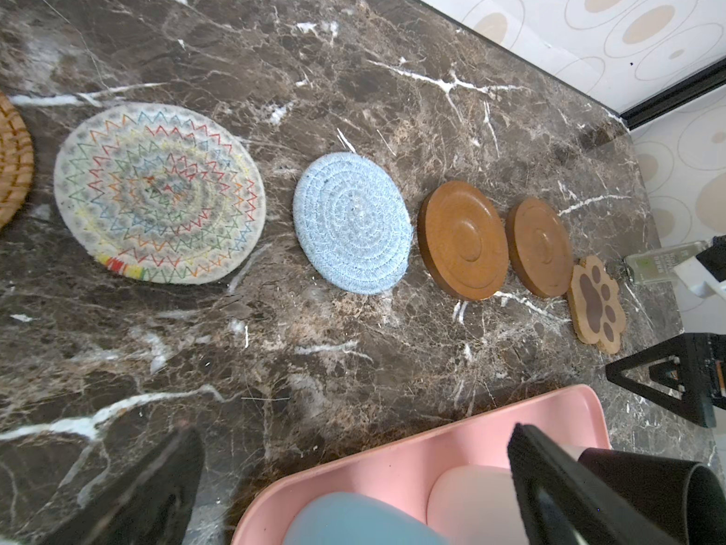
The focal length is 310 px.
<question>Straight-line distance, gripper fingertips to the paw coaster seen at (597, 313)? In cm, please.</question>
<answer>42.5 cm</answer>
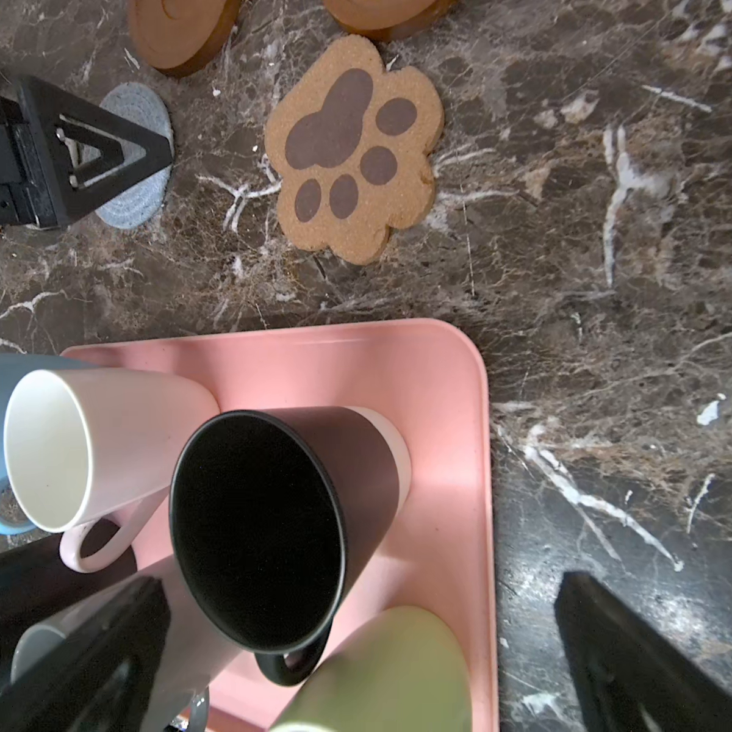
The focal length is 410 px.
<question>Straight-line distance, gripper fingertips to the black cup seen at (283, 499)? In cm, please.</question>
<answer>14.8 cm</answer>
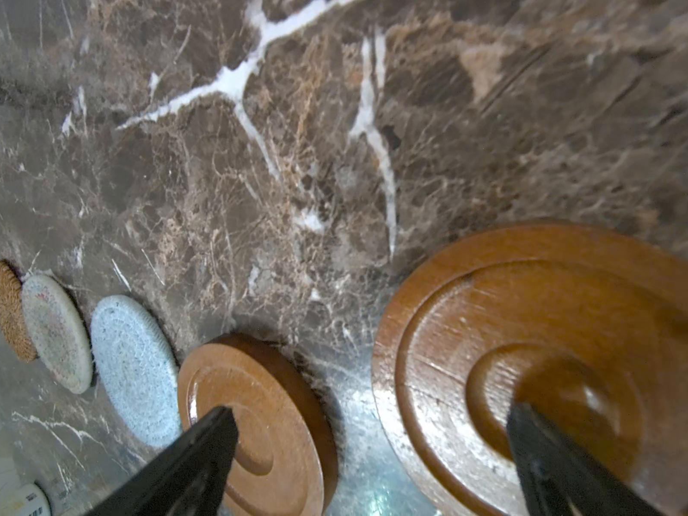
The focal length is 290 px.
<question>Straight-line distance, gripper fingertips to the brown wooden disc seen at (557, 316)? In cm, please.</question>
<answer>6.5 cm</answer>
